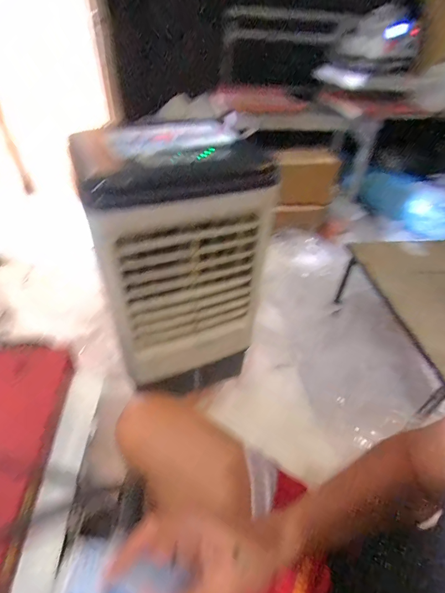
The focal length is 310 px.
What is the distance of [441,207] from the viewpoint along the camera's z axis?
196.1 cm

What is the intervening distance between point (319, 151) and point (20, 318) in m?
1.90

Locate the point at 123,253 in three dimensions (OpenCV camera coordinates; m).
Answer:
(-0.187, -0.082, 0.588)

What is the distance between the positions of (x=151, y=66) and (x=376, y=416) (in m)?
1.78

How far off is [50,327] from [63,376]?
1.09 metres

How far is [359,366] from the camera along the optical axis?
141.6 centimetres

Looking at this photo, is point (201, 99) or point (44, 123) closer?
point (201, 99)

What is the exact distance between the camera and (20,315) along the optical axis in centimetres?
151.9

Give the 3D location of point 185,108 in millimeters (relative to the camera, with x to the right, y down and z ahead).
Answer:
(-186, -939, 1554)

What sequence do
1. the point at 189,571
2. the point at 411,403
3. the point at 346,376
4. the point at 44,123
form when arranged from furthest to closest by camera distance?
the point at 44,123 → the point at 346,376 → the point at 411,403 → the point at 189,571

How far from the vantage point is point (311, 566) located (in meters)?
0.39

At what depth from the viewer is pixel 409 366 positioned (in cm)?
135.8

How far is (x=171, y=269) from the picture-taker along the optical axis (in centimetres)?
65.6

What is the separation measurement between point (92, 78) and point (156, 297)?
1516mm

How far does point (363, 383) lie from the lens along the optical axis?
1.31 m

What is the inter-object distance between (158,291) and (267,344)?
33.41 inches

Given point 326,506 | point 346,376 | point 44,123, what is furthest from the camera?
point 44,123

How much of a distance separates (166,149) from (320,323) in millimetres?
1247

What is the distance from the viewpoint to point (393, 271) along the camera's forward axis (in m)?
1.31

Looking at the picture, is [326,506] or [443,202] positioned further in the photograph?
[443,202]

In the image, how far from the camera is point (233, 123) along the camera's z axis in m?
1.66

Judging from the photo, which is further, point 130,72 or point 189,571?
point 130,72

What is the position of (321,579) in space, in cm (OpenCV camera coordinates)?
(12.1, 34.6, 38.0)
